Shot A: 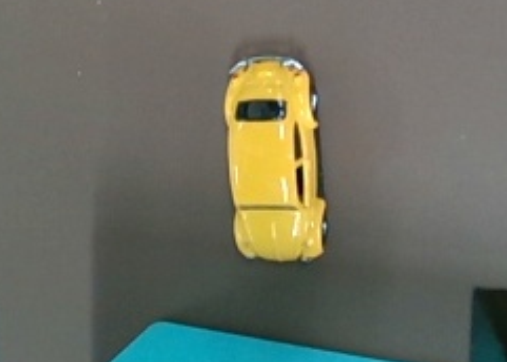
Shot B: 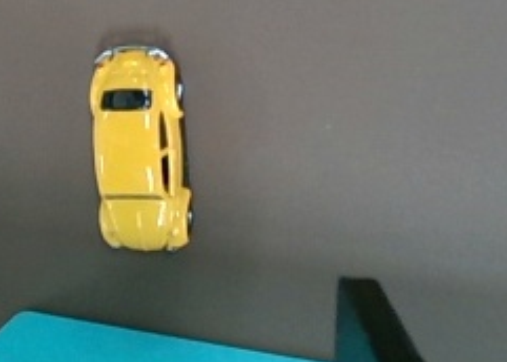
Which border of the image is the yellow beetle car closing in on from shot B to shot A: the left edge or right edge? right edge
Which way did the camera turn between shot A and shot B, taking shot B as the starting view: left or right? left
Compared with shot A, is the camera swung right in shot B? yes
